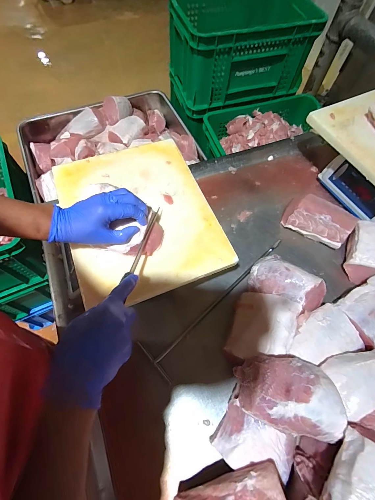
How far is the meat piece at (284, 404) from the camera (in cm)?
43.9
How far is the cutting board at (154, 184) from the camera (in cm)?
54.7
